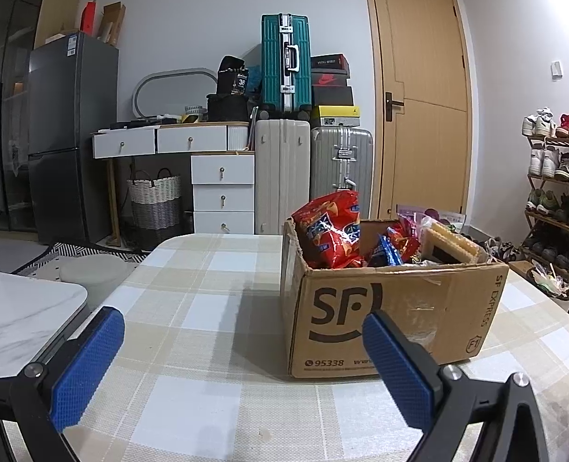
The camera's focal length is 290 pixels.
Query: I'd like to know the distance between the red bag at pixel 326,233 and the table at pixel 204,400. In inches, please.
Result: ~8.4 inches.
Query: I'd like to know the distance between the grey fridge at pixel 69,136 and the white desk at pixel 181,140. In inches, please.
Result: ~36.1 inches.
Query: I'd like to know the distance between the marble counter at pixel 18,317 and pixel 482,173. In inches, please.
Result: ~151.8 inches.
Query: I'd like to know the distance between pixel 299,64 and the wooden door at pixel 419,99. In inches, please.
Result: ~62.3 inches.
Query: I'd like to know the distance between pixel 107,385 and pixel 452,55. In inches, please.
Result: ~150.8 inches.
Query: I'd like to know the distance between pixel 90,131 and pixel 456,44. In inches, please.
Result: ~156.3 inches.
